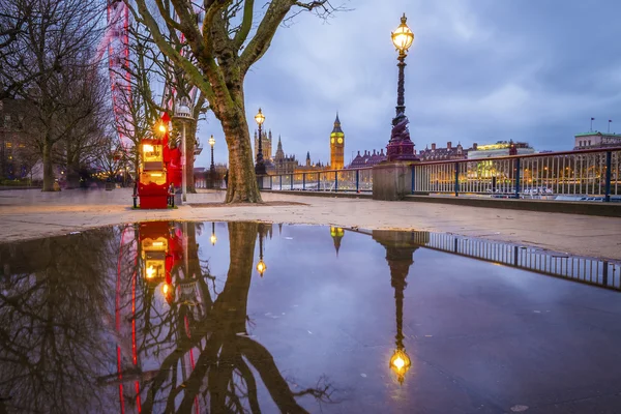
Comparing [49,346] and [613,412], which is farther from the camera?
[49,346]

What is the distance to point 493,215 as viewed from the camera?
33.4 feet

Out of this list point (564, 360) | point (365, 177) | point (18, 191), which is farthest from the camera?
point (18, 191)

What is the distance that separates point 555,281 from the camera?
3607 mm

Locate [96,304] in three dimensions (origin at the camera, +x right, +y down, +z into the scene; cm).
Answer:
(-155, 71, 293)

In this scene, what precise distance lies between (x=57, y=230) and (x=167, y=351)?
6.21 m

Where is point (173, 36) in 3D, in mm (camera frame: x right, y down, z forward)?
(-6470, -8033, 19016)

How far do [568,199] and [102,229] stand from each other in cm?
1180

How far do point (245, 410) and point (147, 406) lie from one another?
0.41m

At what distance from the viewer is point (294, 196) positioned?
25.3 metres

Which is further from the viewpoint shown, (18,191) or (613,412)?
(18,191)

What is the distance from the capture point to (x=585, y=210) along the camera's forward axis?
10.2 m

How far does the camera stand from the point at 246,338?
2.30 m

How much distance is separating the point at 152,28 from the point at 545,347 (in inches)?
560

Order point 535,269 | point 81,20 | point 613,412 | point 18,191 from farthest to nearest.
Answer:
point 18,191, point 81,20, point 535,269, point 613,412

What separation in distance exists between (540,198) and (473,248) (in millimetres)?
8450

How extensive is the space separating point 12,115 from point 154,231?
26668 millimetres

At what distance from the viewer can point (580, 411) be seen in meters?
1.57

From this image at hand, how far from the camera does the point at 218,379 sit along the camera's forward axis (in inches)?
72.4

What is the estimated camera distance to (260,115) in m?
31.7

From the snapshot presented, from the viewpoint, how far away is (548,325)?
252cm

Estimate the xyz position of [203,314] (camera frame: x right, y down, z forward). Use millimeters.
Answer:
(-724, 724, 2723)
